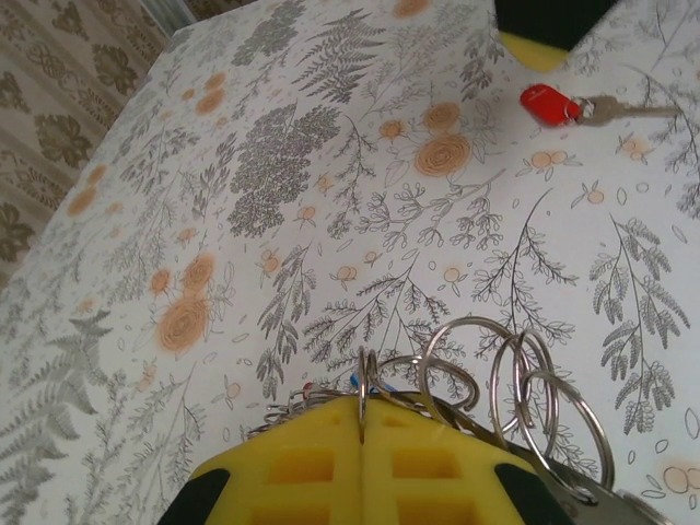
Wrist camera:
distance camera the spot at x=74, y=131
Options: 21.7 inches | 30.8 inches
21.7 inches
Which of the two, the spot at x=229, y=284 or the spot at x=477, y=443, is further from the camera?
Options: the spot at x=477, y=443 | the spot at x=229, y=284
the spot at x=229, y=284
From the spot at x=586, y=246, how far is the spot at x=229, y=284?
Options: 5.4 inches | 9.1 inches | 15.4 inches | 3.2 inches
9.1 inches
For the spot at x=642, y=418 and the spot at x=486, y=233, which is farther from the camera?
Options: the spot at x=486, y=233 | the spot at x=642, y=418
the spot at x=486, y=233
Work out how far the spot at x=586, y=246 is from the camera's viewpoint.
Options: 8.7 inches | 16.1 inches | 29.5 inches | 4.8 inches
8.7 inches
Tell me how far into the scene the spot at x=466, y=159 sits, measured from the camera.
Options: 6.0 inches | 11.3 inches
11.3 inches
